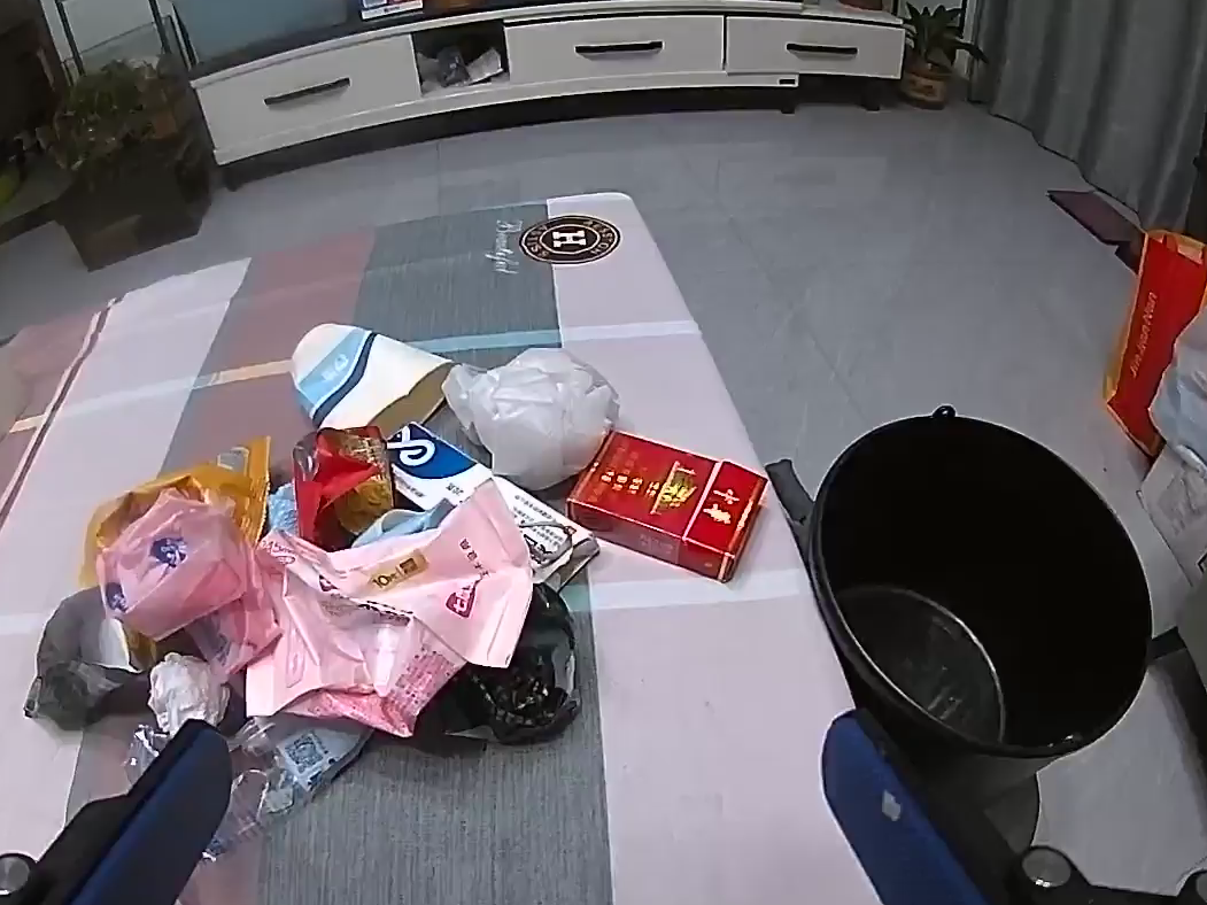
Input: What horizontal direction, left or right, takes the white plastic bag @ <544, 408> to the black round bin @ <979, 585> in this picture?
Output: Right
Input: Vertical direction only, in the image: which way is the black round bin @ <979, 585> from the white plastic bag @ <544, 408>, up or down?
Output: Down
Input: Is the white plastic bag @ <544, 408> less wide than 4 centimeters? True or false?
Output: False
